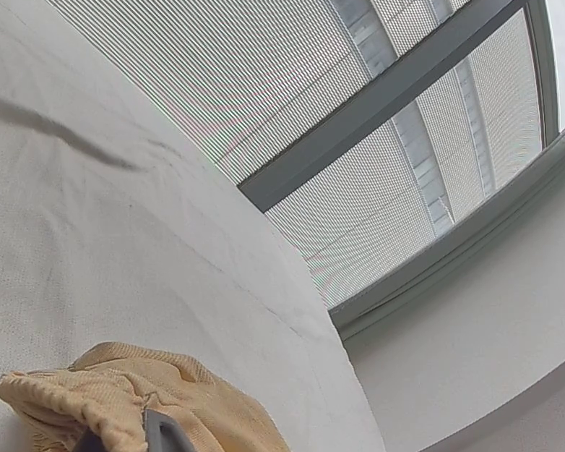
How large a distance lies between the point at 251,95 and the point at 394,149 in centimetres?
70.4

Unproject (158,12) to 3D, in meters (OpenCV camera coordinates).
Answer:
(-0.333, -0.661, 1.015)

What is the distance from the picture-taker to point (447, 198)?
2.052 metres

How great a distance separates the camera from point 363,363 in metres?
2.129

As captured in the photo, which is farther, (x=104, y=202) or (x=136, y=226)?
(x=136, y=226)

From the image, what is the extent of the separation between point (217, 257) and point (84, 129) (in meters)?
0.334

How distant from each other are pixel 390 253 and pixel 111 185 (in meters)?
1.873

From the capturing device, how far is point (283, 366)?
0.671 meters

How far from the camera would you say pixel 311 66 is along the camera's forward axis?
138.9cm

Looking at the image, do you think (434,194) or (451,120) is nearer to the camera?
(451,120)

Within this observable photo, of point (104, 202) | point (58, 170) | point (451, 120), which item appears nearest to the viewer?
point (58, 170)

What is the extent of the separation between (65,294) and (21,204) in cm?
9.7

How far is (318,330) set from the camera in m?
1.158

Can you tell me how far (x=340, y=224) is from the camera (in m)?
1.855

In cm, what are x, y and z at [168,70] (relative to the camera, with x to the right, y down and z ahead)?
(-34.6, -51.8, 114.8)

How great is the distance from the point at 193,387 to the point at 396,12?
1.602 metres

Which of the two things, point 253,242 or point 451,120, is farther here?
point 451,120

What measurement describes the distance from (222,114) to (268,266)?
2.051ft

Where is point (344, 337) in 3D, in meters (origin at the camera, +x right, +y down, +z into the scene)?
(0.378, 0.625, 2.211)

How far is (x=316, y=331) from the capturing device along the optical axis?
1.108m

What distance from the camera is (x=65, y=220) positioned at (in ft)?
1.078

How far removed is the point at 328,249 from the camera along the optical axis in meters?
1.934

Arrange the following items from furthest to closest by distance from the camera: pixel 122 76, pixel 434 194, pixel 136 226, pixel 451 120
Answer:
pixel 434 194 → pixel 451 120 → pixel 122 76 → pixel 136 226
